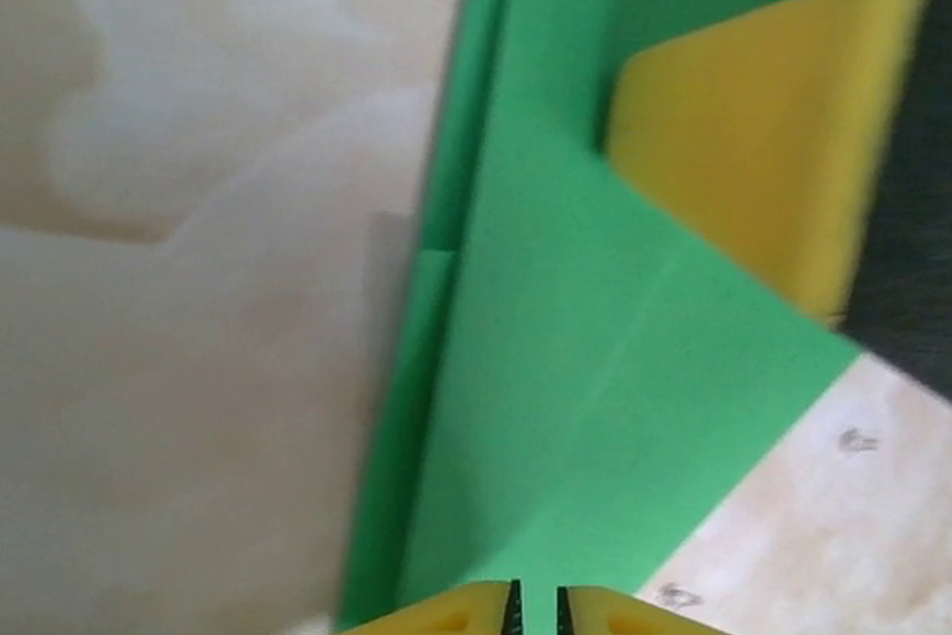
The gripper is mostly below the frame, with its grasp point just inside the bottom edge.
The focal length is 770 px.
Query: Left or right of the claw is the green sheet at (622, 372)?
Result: right
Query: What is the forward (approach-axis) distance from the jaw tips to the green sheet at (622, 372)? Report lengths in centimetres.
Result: 3.4
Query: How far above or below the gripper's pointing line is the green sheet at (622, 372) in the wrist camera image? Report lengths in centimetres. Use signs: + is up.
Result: 1.6
